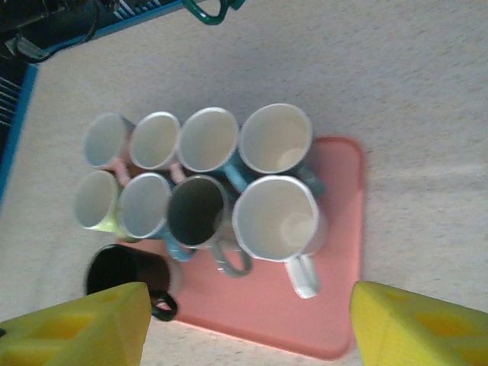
If image x increased to the left instead, would the x of the white mug at pixel (277, 133) minus the x of the black mug at pixel (119, 264) be negative or positive?
negative

Rotate the picture so its left edge becomes the top. Is the black mug at pixel (119, 264) now below or above the white mug at pixel (277, 133)?
above

